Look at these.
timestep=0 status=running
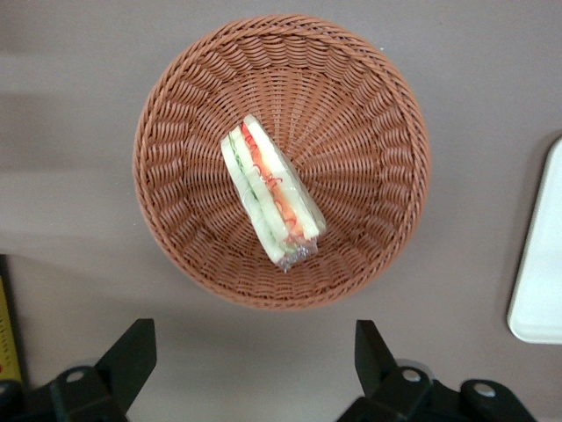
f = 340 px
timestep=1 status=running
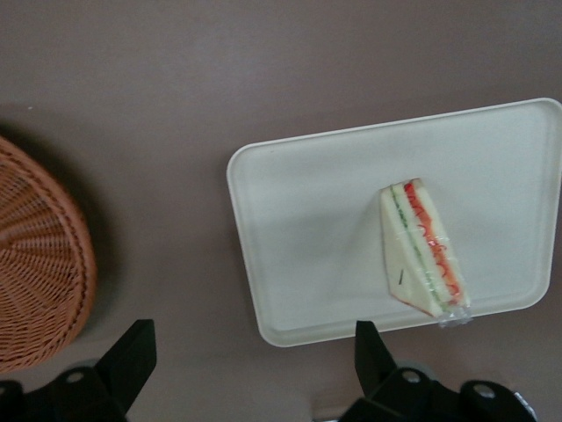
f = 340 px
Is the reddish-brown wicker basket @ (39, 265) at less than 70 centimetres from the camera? yes
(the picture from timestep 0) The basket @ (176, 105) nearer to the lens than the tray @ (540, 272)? yes
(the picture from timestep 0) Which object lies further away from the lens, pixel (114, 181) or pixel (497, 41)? pixel (114, 181)
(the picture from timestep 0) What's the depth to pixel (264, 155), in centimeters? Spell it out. thirty-one centimetres
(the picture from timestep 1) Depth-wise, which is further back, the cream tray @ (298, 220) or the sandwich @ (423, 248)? the cream tray
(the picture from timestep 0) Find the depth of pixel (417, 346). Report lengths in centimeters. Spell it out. forty-five centimetres
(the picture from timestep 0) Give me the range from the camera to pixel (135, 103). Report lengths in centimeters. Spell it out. thirty-seven centimetres
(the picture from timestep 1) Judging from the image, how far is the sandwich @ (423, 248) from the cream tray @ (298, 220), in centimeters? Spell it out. fourteen centimetres
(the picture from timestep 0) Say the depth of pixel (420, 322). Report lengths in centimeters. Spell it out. forty-four centimetres
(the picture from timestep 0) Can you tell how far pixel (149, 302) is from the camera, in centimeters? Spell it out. forty-four centimetres
